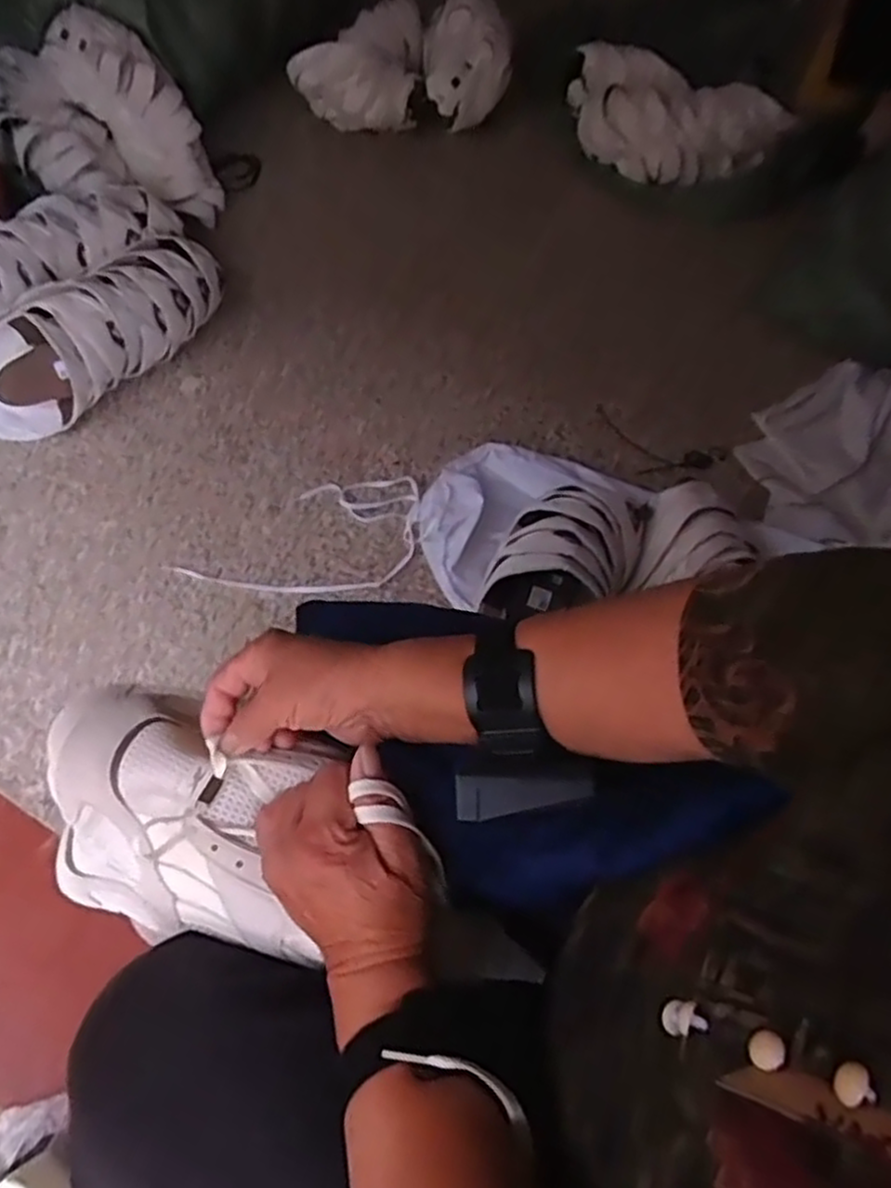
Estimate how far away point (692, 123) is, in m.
1.202
